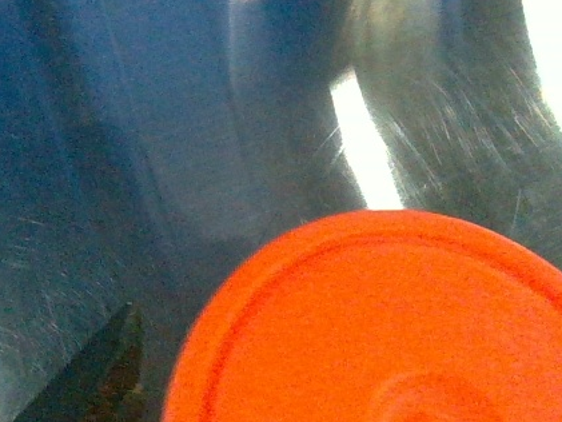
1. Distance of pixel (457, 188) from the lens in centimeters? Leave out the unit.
14.3
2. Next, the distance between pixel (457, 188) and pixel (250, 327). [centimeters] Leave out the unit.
9.4
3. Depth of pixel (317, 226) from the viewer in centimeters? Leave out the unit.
7.3
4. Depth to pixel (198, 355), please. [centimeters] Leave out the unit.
6.6
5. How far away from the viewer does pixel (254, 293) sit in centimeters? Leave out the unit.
6.8
